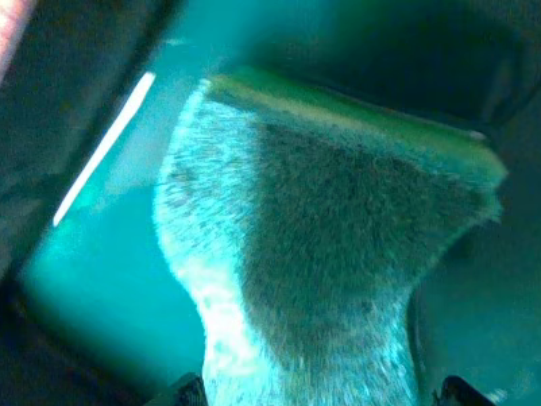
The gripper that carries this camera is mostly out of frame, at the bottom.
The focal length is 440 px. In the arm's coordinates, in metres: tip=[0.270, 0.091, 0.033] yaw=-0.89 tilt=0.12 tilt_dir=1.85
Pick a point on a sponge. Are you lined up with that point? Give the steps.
Sponge: pixel (319, 243)
Where the gripper would land: (325, 349)
Gap right in the picture ≈ -0.002 m
Gap up in the picture ≈ 0.028 m
Picture right, in the arm's axes = (cos(yaw), sin(yaw)) = (cos(-0.89), sin(-0.89)) = (0.629, -0.777)
Picture up, in the arm's axes = (-sin(yaw), cos(yaw)) = (0.777, 0.629)
Move = gap right × picture right + gap up × picture up = -0.002 × (0.629, -0.777) + 0.028 × (0.777, 0.629) = (0.020, 0.019) m
Target = tip + move = (0.270, 0.091) + (0.020, 0.019) = (0.290, 0.110) m
Length of the move = √(0.020² + 0.019²) = 0.028 m
Lined up (within 0.02 m)? 0.028 ≥ 0.02, so no
